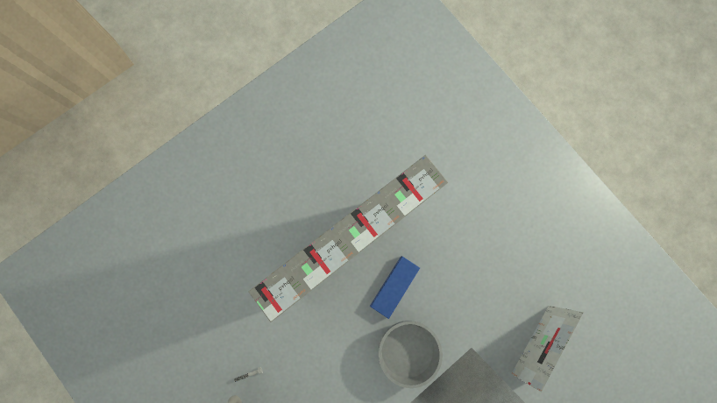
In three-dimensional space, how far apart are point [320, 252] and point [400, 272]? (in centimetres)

25.6

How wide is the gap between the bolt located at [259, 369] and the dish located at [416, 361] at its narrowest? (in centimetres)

15.6

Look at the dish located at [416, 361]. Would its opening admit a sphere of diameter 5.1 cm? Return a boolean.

True

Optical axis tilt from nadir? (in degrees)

9

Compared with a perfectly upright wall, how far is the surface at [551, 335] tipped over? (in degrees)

0

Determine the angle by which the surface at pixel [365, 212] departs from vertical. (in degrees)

90

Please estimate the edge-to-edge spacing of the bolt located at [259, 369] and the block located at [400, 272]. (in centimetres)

16.6

